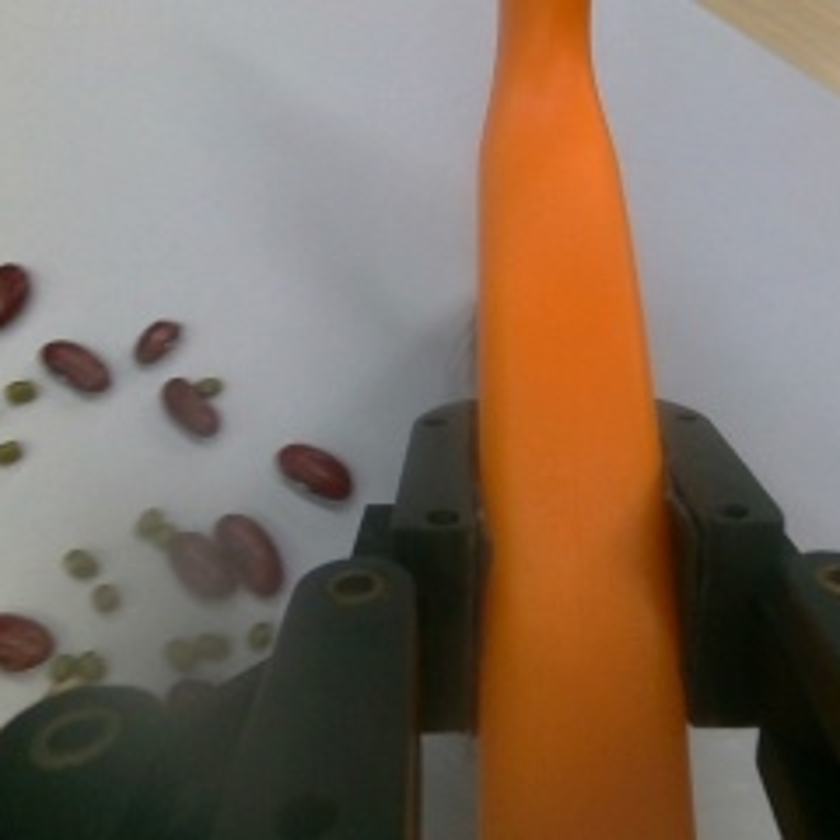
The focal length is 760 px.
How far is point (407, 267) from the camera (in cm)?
18.1
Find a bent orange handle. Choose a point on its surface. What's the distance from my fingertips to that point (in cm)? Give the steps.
Where the fingertips would meet: at (544, 476), depth ≈ 11.2 cm
Bent orange handle: at (582, 733), depth ≈ 7.3 cm
Ahead = object depth - fingertip depth = 7.3 - 11.2 = -3.9 cm
Right of the fingertips ≈ 0.1 cm
Down from the fingertips ≈ 2.2 cm
Straight-line distance = √(ahead² + right² + down²) = √((-3.9)² + 0.1² + 2.2²) = 4.5 cm
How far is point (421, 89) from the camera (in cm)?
21.1
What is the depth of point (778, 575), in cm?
7.3
